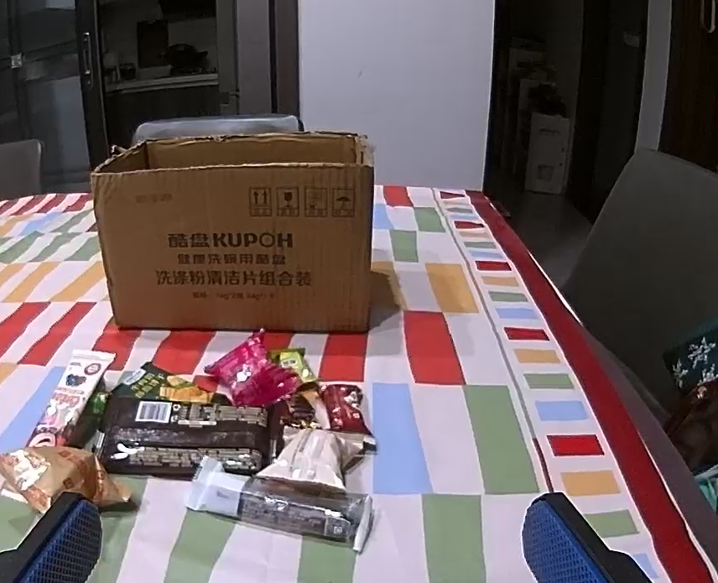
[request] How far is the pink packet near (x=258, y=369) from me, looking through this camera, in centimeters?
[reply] 35.3 cm
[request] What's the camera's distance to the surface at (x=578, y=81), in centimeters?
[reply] 319.5 cm
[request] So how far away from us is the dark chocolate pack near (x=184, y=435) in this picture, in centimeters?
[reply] 30.5 cm
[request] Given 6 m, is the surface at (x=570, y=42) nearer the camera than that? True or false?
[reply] true
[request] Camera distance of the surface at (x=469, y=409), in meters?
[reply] 0.369 m
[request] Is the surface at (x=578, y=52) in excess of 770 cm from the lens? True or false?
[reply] false
